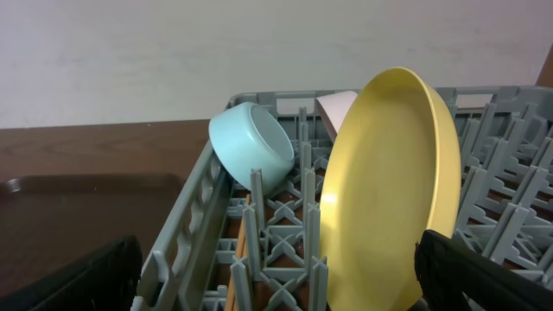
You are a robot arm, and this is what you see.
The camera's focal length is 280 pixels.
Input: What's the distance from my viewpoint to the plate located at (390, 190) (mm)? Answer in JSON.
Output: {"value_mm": 205}
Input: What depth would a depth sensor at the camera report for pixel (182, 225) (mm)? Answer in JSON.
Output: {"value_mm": 215}
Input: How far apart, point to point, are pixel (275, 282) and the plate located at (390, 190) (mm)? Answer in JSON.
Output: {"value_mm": 130}
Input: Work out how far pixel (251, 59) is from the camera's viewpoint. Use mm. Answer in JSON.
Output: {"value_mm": 547}
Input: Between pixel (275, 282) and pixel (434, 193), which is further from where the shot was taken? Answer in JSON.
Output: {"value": "pixel (275, 282)"}
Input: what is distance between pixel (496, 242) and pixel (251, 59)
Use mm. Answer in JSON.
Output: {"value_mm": 468}
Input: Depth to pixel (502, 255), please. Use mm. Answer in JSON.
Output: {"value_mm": 238}
